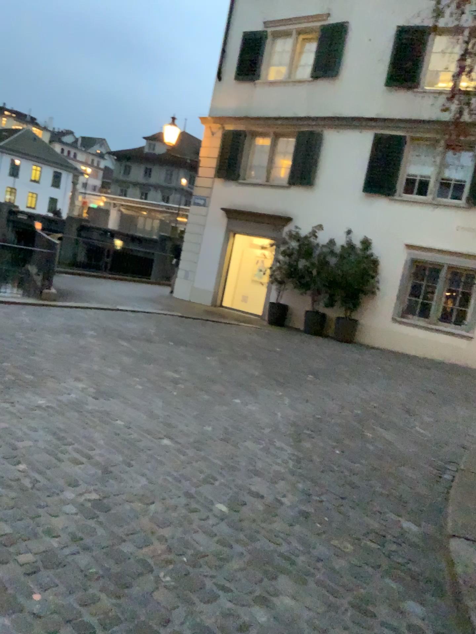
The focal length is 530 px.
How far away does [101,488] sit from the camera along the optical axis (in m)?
2.87

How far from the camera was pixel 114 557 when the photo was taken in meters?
2.24

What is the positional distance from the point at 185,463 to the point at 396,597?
155 cm

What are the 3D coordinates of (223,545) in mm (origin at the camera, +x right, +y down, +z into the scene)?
(-66, 1106, 2494)

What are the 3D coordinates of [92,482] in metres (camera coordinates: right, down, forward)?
(-0.80, 0.95, 2.91)

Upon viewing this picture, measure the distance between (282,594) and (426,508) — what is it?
5.68 feet

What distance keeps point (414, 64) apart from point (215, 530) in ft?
9.40

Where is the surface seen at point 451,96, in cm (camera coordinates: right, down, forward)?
(132, -132, 327)

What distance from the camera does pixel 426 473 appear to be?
4293 millimetres

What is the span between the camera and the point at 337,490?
3.47 metres

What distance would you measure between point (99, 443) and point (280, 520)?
1346 mm

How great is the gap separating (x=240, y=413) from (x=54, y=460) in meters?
2.12

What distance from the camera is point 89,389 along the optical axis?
4.87 metres

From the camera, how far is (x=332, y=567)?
2.46 metres

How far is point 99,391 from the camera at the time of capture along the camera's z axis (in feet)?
15.8

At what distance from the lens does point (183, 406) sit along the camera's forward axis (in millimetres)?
4820

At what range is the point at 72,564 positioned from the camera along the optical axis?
2.14 m
